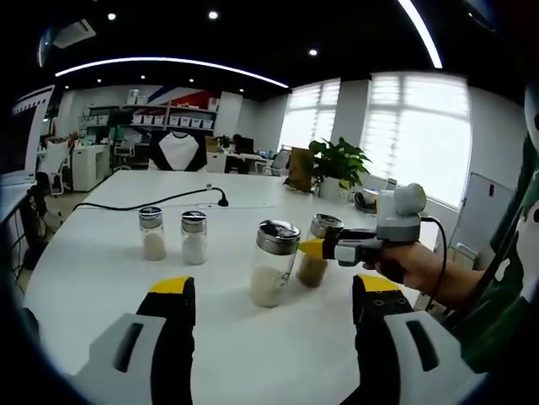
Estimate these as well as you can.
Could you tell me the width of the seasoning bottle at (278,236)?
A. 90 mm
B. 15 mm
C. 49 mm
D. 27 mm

C

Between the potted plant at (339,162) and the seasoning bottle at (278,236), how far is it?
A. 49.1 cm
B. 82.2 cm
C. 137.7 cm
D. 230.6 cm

B

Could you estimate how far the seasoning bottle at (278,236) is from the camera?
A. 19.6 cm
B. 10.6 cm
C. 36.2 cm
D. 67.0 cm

A

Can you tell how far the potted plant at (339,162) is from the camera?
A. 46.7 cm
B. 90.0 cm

B

